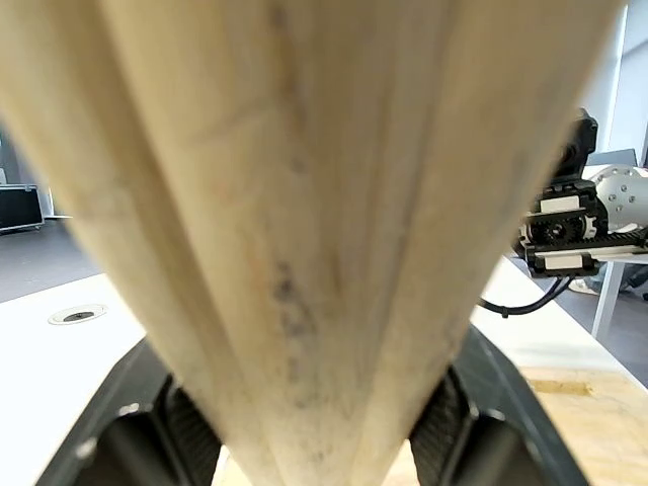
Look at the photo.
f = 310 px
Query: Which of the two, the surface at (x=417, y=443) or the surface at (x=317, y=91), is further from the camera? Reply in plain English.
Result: Of the surface at (x=417, y=443) and the surface at (x=317, y=91), the more distant from the viewpoint is the surface at (x=417, y=443).
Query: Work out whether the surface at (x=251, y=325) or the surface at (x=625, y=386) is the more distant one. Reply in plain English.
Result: For the surface at (x=251, y=325) versus the surface at (x=625, y=386), the deeper object is the surface at (x=625, y=386).
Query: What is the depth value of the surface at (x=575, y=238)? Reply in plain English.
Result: Measured from the camera, the surface at (x=575, y=238) is 24.5cm away.
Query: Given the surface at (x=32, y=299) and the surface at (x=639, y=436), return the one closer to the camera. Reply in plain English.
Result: Depth-wise, of the surface at (x=32, y=299) and the surface at (x=639, y=436), the nearer is the surface at (x=639, y=436).
